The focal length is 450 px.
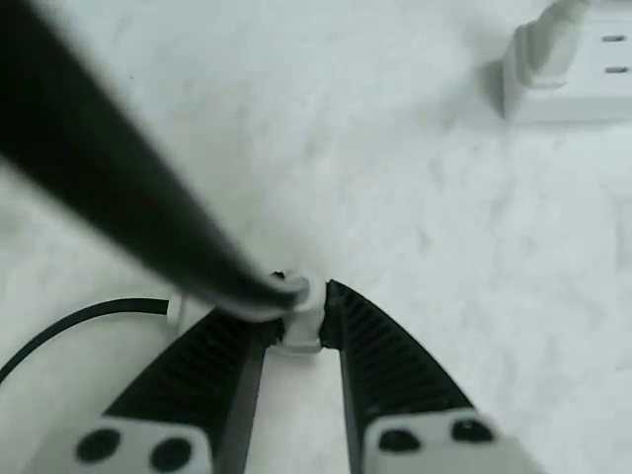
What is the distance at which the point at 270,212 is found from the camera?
17.5 cm

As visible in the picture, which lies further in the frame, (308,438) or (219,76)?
(219,76)

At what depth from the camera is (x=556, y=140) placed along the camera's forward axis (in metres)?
0.17

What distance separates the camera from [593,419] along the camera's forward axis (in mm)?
141

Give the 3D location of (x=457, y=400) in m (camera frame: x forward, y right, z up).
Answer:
(0.086, 0.028, -0.032)

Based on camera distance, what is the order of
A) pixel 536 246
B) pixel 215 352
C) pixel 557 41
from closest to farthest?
1. pixel 215 352
2. pixel 557 41
3. pixel 536 246

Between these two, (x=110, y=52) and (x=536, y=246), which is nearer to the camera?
(x=536, y=246)

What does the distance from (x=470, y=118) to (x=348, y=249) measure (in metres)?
0.07

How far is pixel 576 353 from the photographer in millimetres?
146

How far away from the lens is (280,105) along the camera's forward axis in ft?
0.61

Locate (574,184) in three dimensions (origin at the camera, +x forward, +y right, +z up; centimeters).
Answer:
(16.0, 9.3, 1.7)

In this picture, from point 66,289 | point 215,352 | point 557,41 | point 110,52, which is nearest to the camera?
point 215,352

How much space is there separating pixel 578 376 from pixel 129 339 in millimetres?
156

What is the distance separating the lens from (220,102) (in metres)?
0.19

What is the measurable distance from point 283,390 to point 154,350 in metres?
0.05

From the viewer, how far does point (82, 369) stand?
0.556 ft

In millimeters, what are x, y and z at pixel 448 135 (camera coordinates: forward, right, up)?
(172, 53, 36)

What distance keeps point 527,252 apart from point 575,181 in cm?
3.1

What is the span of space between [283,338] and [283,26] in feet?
0.45

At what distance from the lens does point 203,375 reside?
9.4 cm

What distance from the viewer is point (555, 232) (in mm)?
157

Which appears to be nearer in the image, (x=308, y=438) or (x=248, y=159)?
(x=308, y=438)

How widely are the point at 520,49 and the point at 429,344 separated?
10.5 centimetres
